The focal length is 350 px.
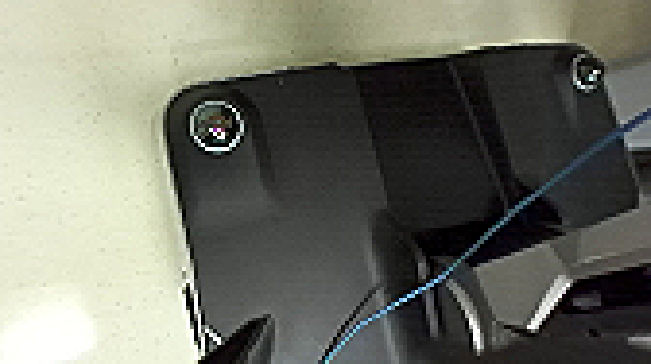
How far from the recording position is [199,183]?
14.52 inches

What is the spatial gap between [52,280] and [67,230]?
3.32 inches

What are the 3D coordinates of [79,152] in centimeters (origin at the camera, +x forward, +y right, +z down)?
(59.4, -41.6, -5.0)

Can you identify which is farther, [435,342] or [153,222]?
[153,222]

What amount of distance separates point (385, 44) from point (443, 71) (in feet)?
0.932

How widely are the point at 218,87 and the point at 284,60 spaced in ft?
1.128

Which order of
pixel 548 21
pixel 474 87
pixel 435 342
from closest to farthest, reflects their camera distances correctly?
1. pixel 435 342
2. pixel 474 87
3. pixel 548 21

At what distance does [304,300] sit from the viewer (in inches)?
14.64

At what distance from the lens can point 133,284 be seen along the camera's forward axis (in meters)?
0.604

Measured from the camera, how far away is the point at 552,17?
2.982 feet

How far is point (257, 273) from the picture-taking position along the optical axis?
37.0 cm

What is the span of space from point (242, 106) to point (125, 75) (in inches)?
14.23

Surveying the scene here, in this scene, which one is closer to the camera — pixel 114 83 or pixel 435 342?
pixel 435 342

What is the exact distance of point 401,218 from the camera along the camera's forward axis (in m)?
0.440

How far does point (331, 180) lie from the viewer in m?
0.400

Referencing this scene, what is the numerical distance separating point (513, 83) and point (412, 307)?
0.348 metres

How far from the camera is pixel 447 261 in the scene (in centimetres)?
34.8

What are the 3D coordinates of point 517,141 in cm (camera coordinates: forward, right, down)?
(48.0, 26.3, -5.6)

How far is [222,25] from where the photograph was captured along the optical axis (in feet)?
2.188

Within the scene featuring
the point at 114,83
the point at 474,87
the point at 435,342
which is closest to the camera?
the point at 435,342

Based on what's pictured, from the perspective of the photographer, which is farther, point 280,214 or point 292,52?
point 292,52

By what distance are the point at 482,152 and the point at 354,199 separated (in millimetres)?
223

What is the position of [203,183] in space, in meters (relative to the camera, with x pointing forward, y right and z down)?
(0.370, -0.128, 0.002)
